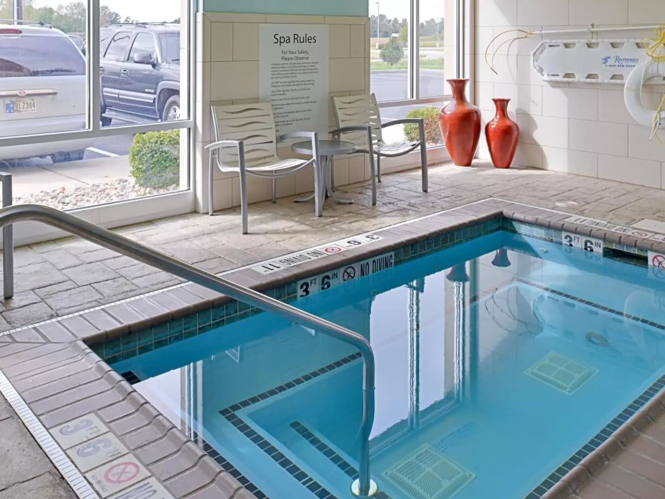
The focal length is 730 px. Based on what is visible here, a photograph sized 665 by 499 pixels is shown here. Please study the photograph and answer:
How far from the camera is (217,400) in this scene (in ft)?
9.99

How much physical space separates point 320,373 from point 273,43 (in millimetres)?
3116

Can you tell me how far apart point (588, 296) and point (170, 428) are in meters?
2.60

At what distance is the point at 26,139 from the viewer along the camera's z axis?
4562mm

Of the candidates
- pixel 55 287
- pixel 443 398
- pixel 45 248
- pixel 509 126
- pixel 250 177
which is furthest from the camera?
pixel 509 126

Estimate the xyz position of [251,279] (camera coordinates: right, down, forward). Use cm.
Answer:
(-42, 16, 384)

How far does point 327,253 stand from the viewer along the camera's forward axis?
4277 mm

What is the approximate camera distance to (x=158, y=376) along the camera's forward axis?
3238 mm

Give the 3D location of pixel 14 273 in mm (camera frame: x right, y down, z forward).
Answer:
(-1715, 127, 4092)

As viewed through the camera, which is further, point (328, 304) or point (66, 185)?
point (66, 185)

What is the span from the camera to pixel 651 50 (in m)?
5.76

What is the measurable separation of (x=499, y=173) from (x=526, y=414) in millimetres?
4223

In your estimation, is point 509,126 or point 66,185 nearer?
point 66,185

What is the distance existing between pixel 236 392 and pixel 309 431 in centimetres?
46

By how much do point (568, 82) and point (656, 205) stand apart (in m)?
1.69

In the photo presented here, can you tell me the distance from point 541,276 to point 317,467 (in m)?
2.39

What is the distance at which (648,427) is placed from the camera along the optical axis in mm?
2353

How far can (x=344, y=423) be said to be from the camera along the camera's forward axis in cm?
284

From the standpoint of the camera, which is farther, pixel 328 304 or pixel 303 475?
pixel 328 304

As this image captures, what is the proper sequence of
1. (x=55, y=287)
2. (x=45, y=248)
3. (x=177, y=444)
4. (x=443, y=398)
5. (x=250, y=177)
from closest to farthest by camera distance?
(x=177, y=444), (x=443, y=398), (x=55, y=287), (x=45, y=248), (x=250, y=177)

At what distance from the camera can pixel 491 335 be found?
11.9ft

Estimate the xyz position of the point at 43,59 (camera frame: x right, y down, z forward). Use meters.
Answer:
(-1.76, -1.16, 4.56)

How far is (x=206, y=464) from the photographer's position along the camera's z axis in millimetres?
2246
